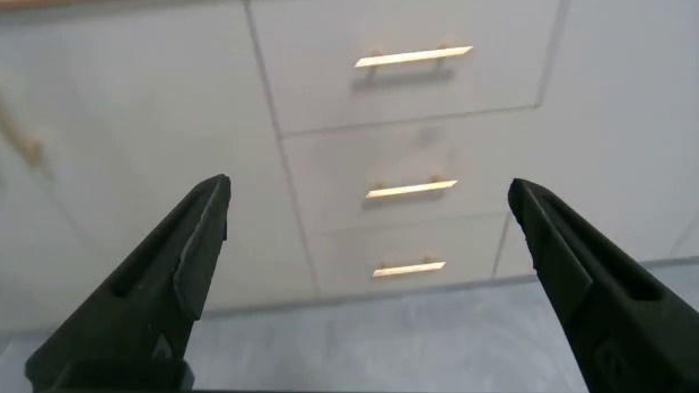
**Estimate how far from the lens the point at (230,253) is. In m, please. A rough figure will do. Format: JSON**
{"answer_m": 0.74}

**Please compare the point at (354,305) and the point at (182,184) and say which is nearer to the camera. Format: JSON**
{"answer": "point at (182,184)"}

**Along the viewing direction, how far away is the point at (500,313) (m)? A rough figure will do. Format: JSON**
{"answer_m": 0.88}

**Estimate the real-world distance between the point at (241,168) and the point at (354,305). In m, please. A rough figure will do. Format: JSON**
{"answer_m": 0.49}

**From the camera, how far is the point at (533,93) (m)? A rough figure will do. Format: JSON**
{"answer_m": 0.56}

**How far from the camera would you say the point at (241,168) is (m)? A rough figure will do. Format: JSON**
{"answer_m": 0.60}

**Give me the range from the camera to the point at (585,160). In m, please. A rough figure will do. Format: JSON**
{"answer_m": 0.66}

